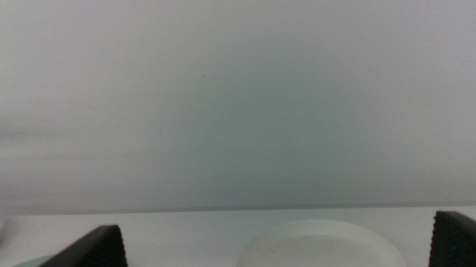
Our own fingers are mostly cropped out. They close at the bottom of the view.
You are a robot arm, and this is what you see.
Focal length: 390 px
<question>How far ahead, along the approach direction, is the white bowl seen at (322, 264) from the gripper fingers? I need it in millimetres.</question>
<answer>304 mm</answer>
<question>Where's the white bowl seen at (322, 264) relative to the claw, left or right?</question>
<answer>right</answer>
